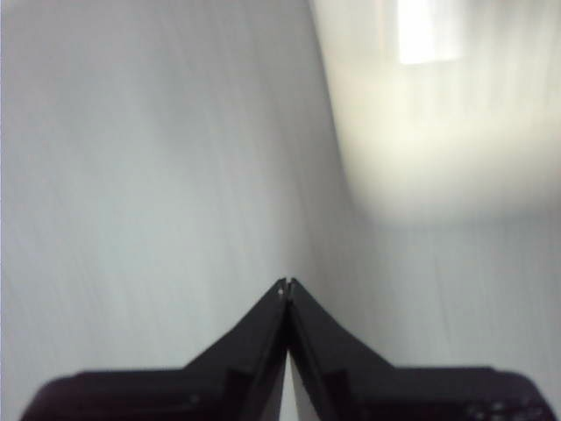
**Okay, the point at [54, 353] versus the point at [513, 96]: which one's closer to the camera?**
Should be the point at [513, 96].

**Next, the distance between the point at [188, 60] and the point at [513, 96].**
Estimated: 34.6cm.

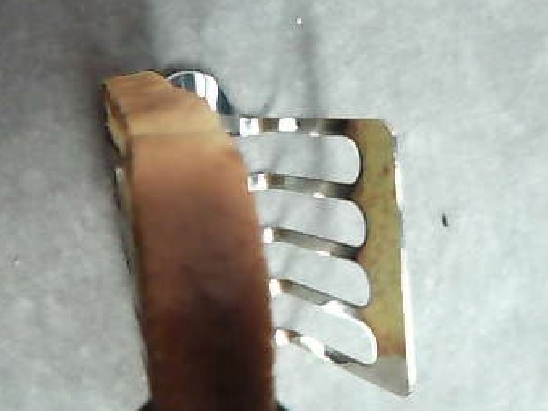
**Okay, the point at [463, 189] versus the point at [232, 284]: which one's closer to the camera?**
Should be the point at [232, 284].

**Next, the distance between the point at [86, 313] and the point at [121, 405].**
Estimated: 3.5cm.

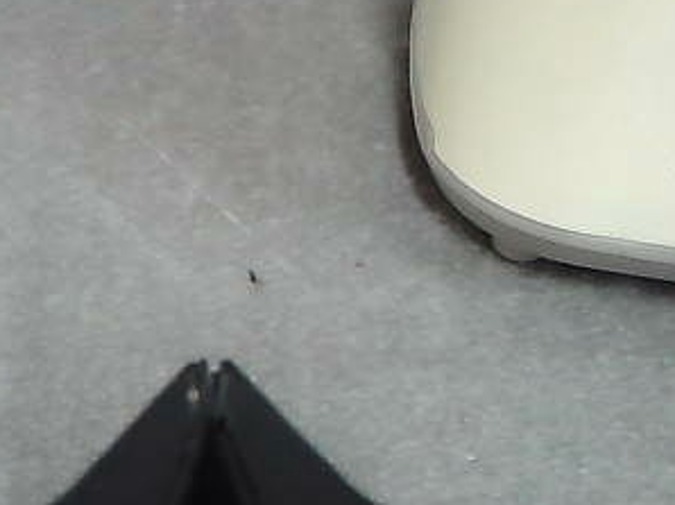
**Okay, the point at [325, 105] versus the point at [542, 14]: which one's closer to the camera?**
Should be the point at [542, 14].

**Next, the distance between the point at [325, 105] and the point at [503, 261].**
Estimated: 8.0cm.

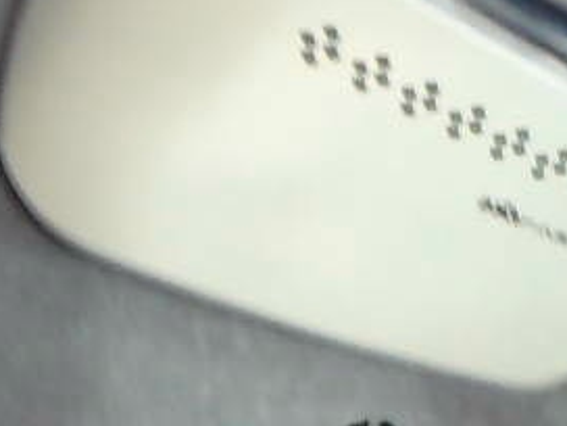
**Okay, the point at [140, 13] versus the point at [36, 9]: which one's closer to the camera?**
Should be the point at [140, 13].

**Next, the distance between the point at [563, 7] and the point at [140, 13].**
Estimated: 9.4cm.

